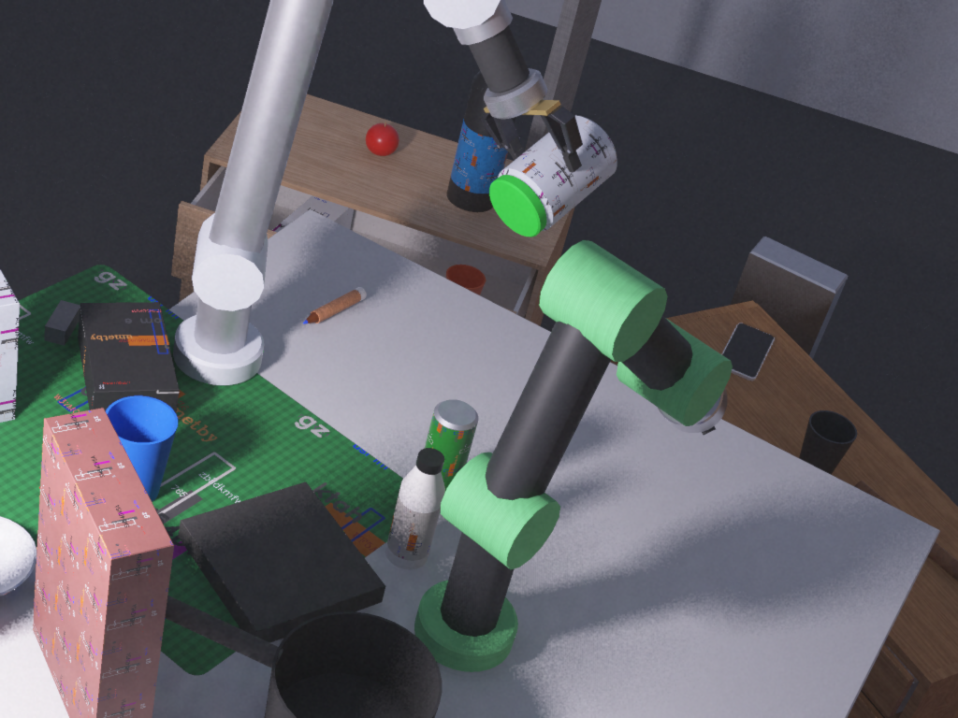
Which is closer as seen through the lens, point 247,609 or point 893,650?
point 247,609

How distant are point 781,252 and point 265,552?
6.522 feet

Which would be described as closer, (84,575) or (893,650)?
(84,575)

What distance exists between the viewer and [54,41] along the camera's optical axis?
432.1cm

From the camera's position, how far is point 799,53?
483.9cm

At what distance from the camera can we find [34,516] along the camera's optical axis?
181.7cm

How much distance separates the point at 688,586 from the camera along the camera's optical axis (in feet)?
6.38

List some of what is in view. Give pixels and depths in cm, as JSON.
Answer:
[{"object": "box", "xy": [98, 571], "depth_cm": 143.7}]

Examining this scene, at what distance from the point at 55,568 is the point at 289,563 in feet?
1.01

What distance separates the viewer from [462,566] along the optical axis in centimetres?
171.7

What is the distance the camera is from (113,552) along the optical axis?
1.40 meters

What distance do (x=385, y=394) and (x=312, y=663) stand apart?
48.6cm

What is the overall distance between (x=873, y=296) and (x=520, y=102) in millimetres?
2523

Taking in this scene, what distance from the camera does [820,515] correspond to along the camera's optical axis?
2095 mm

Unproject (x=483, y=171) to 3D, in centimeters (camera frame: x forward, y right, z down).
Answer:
(281.9, 0.7, -32.4)

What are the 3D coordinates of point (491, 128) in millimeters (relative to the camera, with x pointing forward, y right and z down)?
(1952, 15, -276)

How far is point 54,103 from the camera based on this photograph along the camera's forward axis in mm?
4091

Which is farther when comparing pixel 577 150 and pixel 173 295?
pixel 173 295
